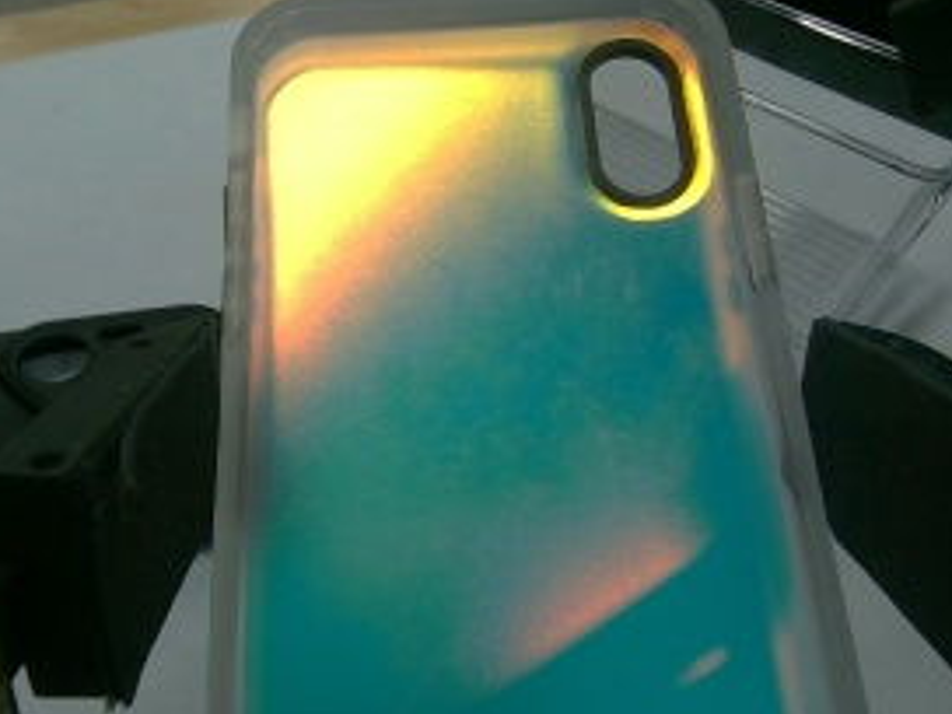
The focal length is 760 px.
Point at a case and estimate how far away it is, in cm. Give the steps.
Pixel: (512, 425)
Opposite edges: (222, 374), (792, 374)
Size in pixels = 792 - 222 = 570 px
True size ≈ 6.4 cm
Depth = focal length * true size / size in pixels = 760 * 6.4 / 570 = 8.5 cm
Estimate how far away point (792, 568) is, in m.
0.079
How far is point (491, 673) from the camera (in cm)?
7.7
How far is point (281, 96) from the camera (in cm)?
9.8
